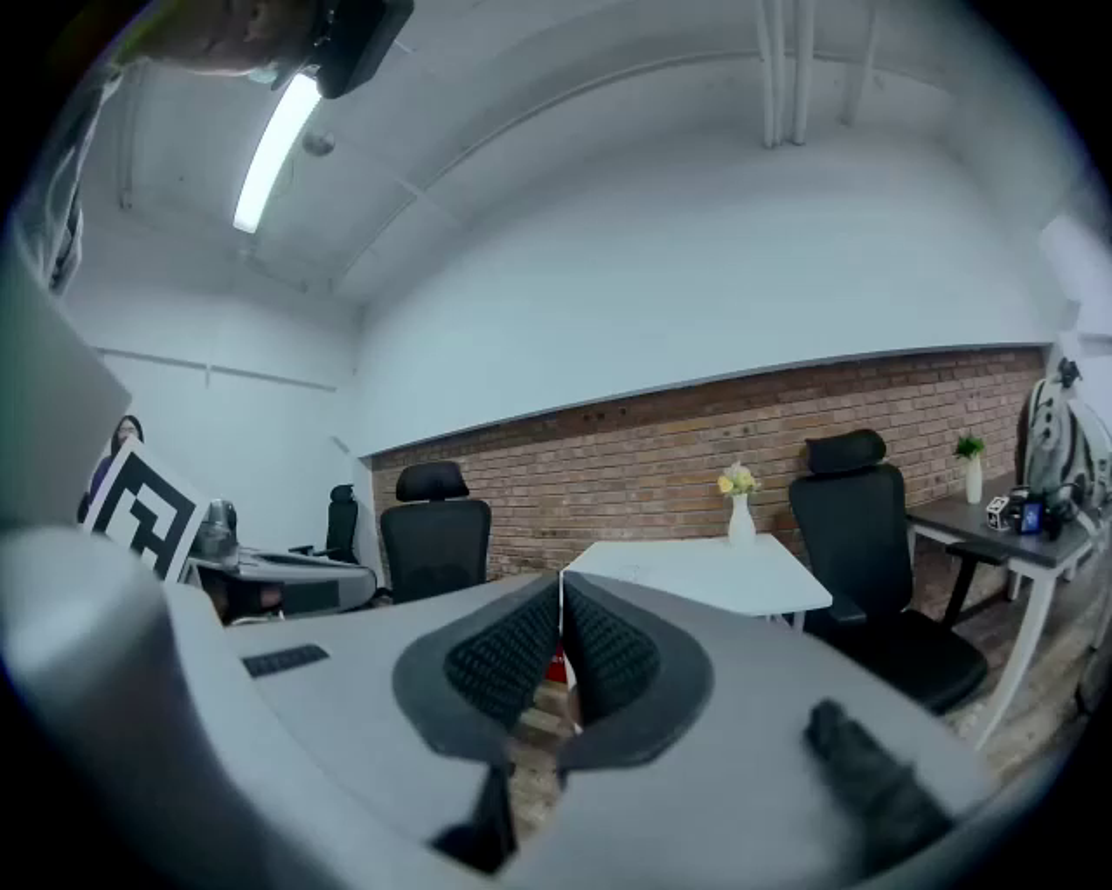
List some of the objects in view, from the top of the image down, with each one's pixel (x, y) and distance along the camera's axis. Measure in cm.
- black office chair: [343, 513], 190.1 cm
- white flower vase: [741, 529], 86.4 cm
- black office chair: [435, 543], 108.9 cm

